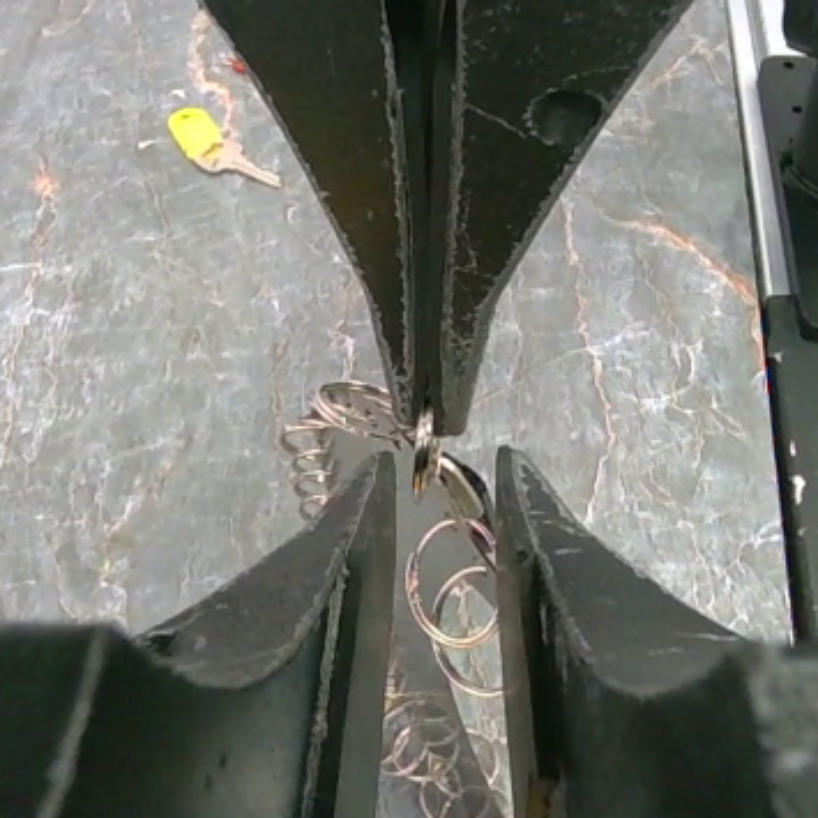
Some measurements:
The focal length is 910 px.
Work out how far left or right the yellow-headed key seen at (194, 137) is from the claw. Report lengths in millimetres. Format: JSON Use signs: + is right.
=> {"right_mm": -140}
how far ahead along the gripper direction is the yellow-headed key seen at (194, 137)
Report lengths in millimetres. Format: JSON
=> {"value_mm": 328}
